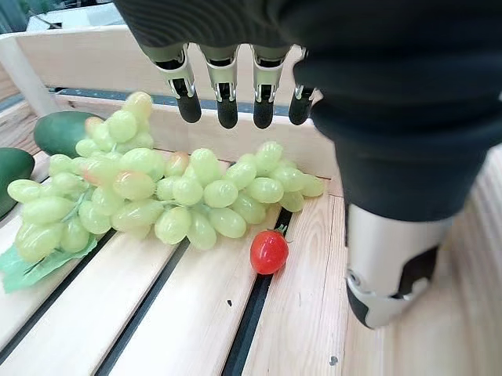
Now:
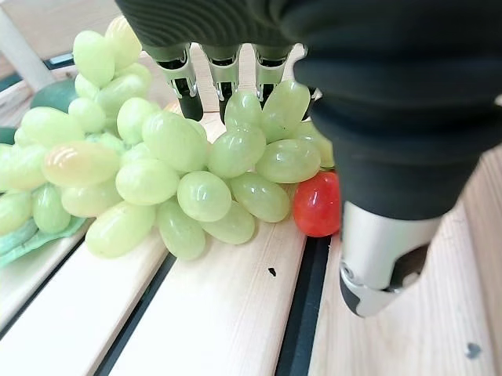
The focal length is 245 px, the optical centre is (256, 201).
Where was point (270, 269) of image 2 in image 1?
[228, 301]
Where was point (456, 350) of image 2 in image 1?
[325, 359]
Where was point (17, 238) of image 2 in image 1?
[33, 260]
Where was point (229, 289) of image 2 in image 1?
[198, 312]
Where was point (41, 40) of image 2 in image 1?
[50, 74]
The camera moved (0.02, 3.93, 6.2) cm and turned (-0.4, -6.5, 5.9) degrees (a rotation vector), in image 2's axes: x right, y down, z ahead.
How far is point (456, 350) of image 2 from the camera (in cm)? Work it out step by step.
Same point in image 1: (325, 359)
Lens distortion: small
Corrected for the turn = (325, 359) rotated by (0.4, 6.5, -5.9) degrees = (372, 354)
Disparity in x = 372 - 456 = -84 px
Pixels from centre = 372 - 256 = 116 px
Depth = (focal length * move right - pixels from centre * move ahead) / disparity = (245 * 0.02 - 116 * 6.2) / (-84) = (4.9 - 719.2) / (-84) = -714.3 / (-84) = 8.5 cm
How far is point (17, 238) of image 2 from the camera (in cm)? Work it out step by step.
Same point in image 1: (33, 260)
Lens distortion: small
Corrected for the turn = (33, 260) rotated by (0.4, 6.5, -5.9) degrees = (86, 272)
Disparity in x = 86 - 17 = 69 px
Pixels from centre = 86 - 256 = -170 px
Depth = (focal length * move right - pixels from centre * move ahead) / disparity = (245 * 0.02 - (-170) * 6.2) / 69 = (4.9 - (-1054)) / 69 = 1058.9 / 69 = 15.3 cm
